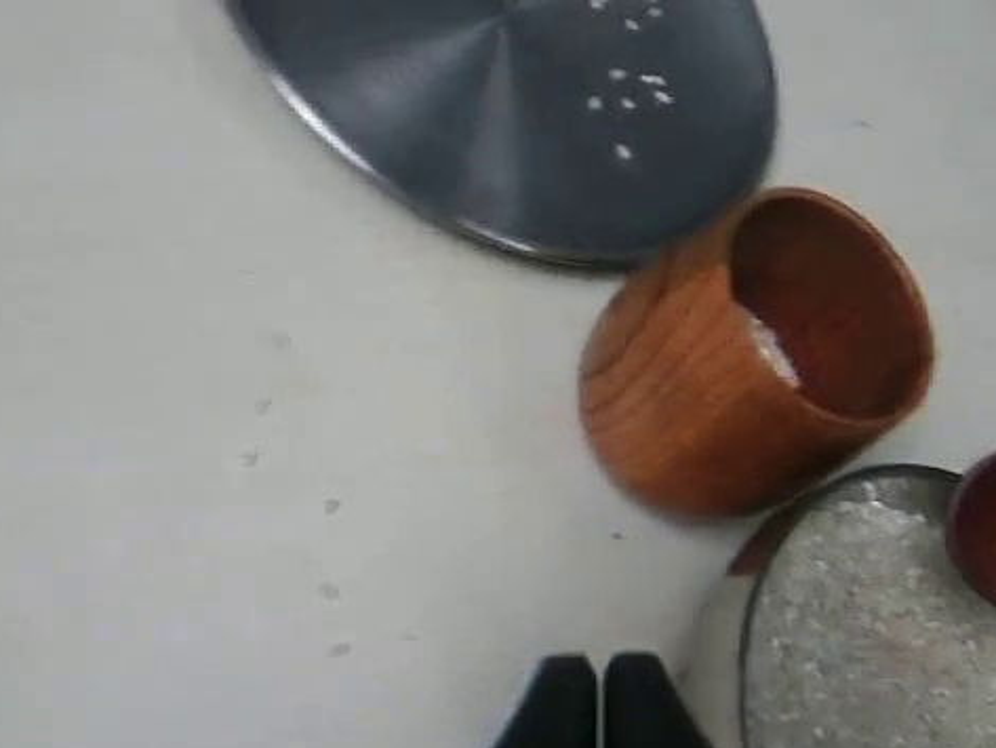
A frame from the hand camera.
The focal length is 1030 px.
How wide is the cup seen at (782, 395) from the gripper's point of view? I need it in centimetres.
Around 6.6 cm.

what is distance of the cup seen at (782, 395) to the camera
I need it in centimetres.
Around 23.0 cm.

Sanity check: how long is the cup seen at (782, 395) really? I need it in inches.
Around 3.7 in.

